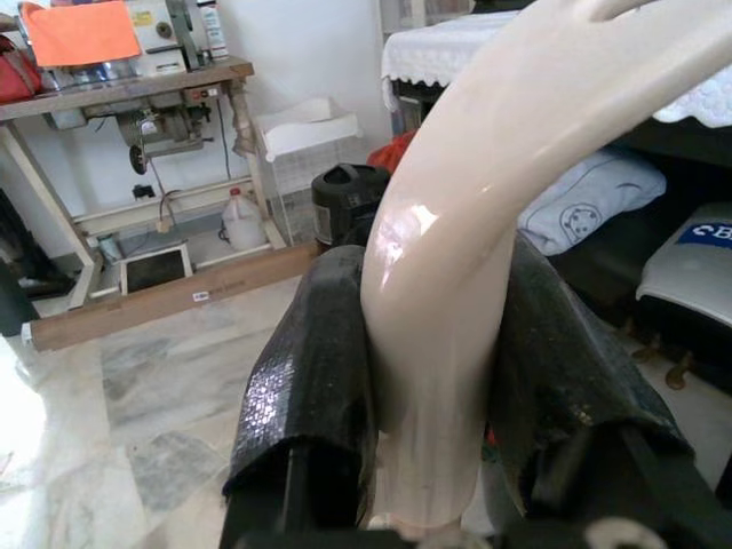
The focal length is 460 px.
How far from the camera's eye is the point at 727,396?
967mm

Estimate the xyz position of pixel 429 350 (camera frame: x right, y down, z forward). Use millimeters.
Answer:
(9, 11, 64)

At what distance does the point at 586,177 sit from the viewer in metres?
0.800

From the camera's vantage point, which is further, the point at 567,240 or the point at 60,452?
the point at 60,452

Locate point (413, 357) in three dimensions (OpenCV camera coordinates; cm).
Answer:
(0.7, 1.3, 6.6)

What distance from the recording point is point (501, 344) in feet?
0.224

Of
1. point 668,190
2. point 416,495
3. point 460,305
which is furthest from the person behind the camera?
point 668,190

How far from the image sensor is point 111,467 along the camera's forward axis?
105.7 cm

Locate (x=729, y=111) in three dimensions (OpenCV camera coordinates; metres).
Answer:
(0.447, -0.194, 0.567)

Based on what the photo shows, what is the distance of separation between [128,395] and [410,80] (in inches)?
44.42

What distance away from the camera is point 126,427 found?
1.151 metres

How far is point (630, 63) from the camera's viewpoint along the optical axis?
7.4 cm

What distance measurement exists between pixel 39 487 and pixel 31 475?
0.052 m

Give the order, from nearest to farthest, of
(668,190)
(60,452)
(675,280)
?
(675,280) → (668,190) → (60,452)

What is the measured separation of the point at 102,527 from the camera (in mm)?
937

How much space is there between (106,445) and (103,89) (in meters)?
0.981

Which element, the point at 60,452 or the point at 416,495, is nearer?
the point at 416,495

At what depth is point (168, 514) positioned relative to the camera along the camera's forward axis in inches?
37.04

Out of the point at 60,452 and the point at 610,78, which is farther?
the point at 60,452

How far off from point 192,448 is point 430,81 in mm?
1042

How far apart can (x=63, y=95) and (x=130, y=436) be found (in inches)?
38.39

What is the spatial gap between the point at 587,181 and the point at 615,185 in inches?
1.80

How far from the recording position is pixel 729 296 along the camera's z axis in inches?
22.08
